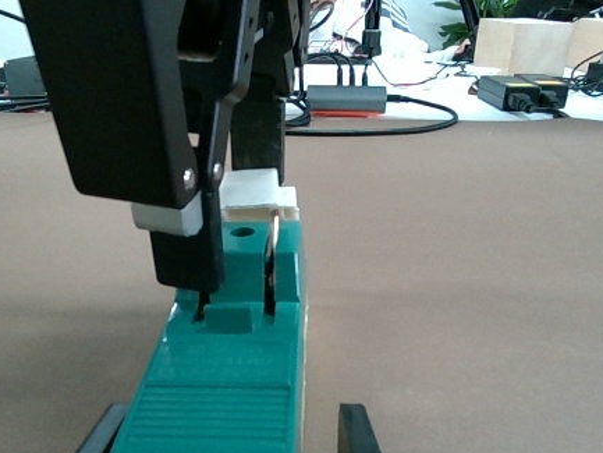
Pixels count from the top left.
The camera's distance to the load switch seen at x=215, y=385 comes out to 143 millimetres.
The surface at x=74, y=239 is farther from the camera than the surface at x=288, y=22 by 115 millimetres.
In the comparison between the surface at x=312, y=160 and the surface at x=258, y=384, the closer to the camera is the surface at x=258, y=384.
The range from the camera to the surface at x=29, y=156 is 458 millimetres.
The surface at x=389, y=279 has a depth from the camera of 263 millimetres.
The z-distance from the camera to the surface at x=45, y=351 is 203 millimetres.
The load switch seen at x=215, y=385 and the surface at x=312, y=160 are 326 millimetres apart.
